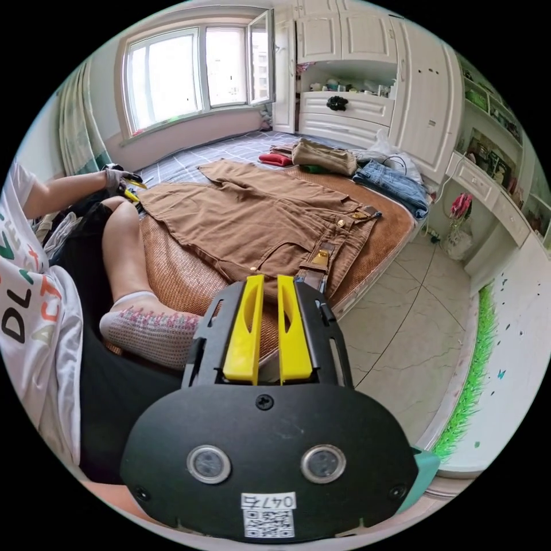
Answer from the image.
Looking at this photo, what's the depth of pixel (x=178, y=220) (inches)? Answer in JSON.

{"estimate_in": 22.7}

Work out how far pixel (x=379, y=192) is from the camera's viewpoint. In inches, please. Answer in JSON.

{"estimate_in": 31.3}

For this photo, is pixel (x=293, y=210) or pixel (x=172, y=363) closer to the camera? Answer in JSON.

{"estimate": "pixel (x=172, y=363)"}

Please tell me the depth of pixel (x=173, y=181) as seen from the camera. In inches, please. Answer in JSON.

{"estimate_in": 38.4}

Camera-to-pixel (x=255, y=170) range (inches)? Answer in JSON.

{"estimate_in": 38.5}

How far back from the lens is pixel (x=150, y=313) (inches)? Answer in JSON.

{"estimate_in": 11.2}

